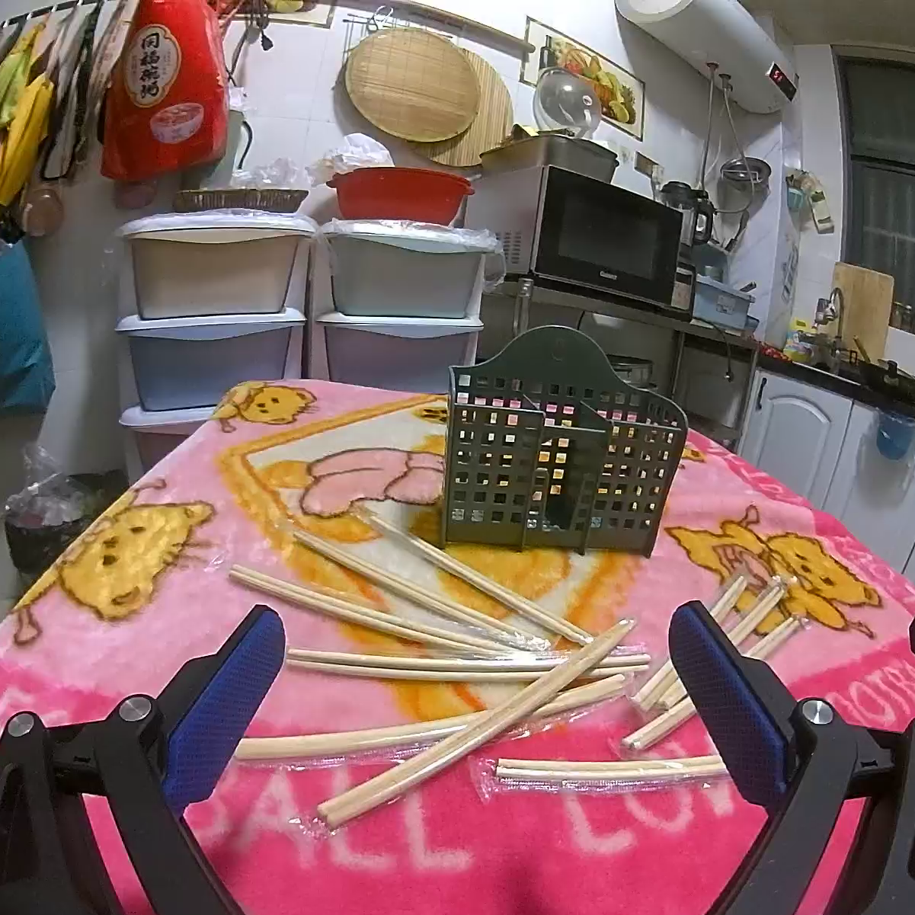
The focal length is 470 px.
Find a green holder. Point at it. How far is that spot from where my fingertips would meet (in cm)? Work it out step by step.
Where the fingertips would meet: at (467, 608), depth ≈ 13.1 cm
Green holder: at (557, 457), depth ≈ 33.9 cm
Forward = object depth − fingertip depth = 33.9 − 13.1 = 20.8 cm
Right of the fingertips ≈ 6.5 cm
Down from the fingertips ≈ -5.6 cm
Distance = √(forward² + right² + down²) = √(20.8² + 6.5² + (-5.6)²) = 22.5 cm
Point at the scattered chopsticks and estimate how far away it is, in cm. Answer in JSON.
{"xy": [478, 731], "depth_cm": 18.2}
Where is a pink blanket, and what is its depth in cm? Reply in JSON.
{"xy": [393, 861], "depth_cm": 12.8}
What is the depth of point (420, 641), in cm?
24.7
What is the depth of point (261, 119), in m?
0.768
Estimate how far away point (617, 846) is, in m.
0.138
